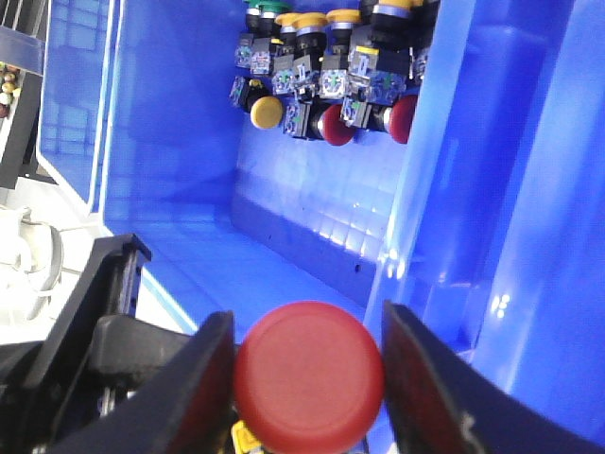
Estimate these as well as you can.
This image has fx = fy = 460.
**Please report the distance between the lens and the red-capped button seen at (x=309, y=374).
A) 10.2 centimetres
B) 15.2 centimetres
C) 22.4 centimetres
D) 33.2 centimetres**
A)

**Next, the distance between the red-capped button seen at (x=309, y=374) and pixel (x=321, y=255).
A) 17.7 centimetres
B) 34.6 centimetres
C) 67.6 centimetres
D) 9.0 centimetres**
B)

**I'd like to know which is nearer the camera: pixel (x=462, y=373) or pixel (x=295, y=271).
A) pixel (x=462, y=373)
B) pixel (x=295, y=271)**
A)

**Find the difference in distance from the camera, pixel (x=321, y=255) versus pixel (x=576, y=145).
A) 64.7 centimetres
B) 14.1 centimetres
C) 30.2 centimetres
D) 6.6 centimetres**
C)

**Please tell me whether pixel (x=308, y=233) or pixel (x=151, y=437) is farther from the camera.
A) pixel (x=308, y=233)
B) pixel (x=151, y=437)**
A)

